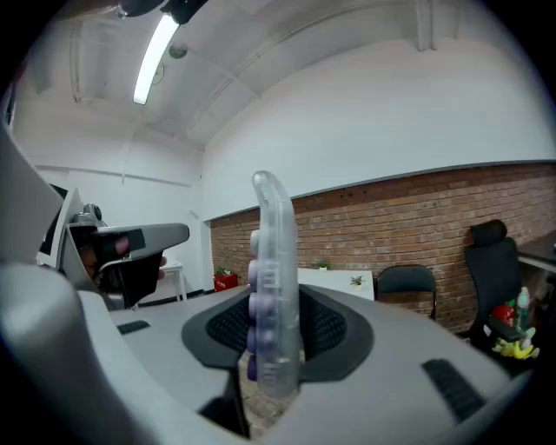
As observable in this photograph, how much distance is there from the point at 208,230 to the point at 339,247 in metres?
2.268

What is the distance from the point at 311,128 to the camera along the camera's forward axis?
1014mm

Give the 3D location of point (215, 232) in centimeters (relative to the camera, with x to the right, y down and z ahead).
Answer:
(-115.4, 21.1, 223.8)

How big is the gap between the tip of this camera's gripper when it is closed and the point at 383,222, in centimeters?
106.3

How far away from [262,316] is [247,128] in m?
2.029

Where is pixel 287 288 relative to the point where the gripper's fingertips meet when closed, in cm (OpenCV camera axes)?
(1.3, -0.6, -2.2)

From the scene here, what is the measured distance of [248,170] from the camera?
1488 mm

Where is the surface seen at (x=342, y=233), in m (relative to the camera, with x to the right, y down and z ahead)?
(0.523, 0.102, 1.005)

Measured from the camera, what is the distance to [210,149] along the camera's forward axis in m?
2.191

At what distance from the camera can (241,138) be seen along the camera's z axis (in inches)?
63.55

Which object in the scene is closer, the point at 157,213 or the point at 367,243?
the point at 367,243

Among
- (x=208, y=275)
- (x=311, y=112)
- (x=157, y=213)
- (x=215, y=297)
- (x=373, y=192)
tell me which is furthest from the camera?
(x=208, y=275)

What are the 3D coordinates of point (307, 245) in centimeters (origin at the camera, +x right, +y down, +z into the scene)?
(26.4, 22.9, 119.0)

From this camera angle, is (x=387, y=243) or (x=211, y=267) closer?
(x=387, y=243)

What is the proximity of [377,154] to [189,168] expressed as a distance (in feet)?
9.536

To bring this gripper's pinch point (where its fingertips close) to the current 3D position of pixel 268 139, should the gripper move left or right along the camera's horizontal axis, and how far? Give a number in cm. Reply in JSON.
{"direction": "left", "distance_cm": 10.0}

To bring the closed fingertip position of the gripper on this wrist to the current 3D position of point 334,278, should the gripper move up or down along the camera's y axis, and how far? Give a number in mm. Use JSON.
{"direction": "down", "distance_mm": 365}

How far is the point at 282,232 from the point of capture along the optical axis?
0.095 metres

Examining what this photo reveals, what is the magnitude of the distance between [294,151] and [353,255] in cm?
103.2

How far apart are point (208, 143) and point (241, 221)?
1894 millimetres

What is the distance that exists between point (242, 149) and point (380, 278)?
1.976 m

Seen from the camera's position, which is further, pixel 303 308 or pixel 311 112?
pixel 311 112

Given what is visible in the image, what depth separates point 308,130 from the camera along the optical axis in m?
1.032

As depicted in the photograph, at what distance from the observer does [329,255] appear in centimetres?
106.2

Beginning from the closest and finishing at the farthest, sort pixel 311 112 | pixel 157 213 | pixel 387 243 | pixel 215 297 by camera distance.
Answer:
1. pixel 215 297
2. pixel 387 243
3. pixel 311 112
4. pixel 157 213

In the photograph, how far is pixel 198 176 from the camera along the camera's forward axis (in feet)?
7.618

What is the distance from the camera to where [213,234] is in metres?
2.271
